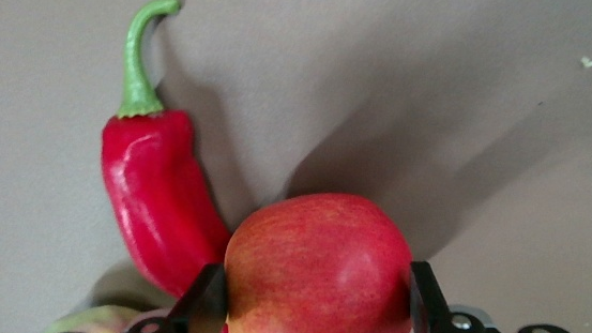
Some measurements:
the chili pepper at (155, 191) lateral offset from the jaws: left: 2.5 inches
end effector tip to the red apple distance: 1.1 inches
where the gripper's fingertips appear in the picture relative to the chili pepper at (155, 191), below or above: below
